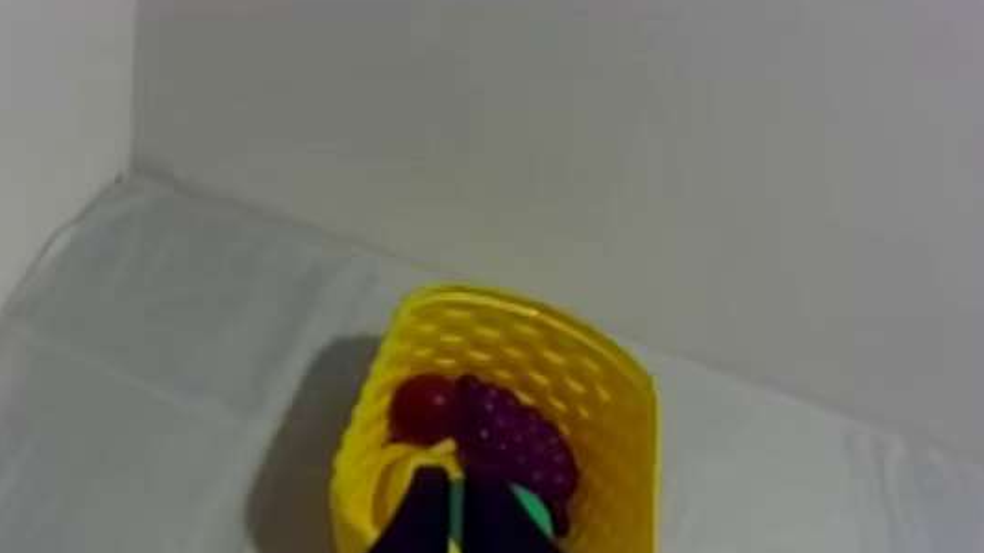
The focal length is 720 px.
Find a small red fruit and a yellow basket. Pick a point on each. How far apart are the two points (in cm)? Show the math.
Small red fruit: at (424, 396), depth: about 52.9 cm
Yellow basket: at (476, 331), depth: about 53.8 cm
Difference across the image: about 6.1 cm
Depth difference = 53.8 - 52.9 = 0.9 cm
Distance = sqrt(difference across the image^2 + depth difference^2) = sqrt(6.1^2 + 0.9^2) = 6.2 cm
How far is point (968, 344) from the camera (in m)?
0.633
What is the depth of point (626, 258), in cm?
65.1
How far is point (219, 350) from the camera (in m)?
0.557
